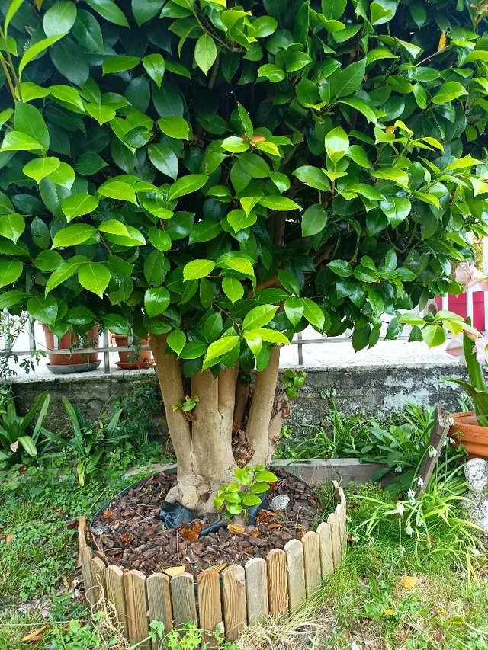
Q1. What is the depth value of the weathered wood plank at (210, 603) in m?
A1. 1.48

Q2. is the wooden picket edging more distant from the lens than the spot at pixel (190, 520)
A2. Nope

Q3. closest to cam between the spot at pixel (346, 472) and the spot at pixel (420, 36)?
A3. spot at pixel (420, 36)

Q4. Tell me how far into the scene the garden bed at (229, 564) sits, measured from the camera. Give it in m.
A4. 1.60

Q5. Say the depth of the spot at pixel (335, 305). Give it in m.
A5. 1.53

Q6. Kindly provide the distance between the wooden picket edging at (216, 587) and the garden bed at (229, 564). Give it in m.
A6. 0.13

